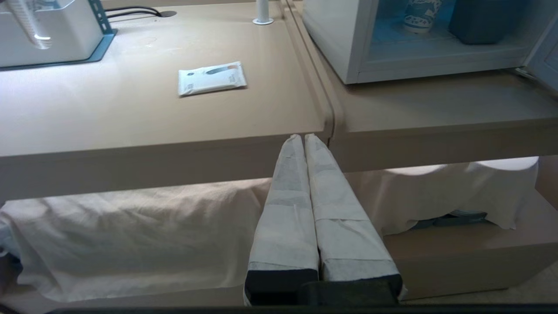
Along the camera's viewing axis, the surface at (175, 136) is 43.0 centimetres out.
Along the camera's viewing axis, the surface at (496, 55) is 51.8 centimetres out.
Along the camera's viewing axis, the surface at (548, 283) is 113.9 centimetres out.
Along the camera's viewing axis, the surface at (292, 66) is 58.3 centimetres out.
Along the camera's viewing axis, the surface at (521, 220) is 89.4 centimetres out.
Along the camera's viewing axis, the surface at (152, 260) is 77.8 centimetres out.
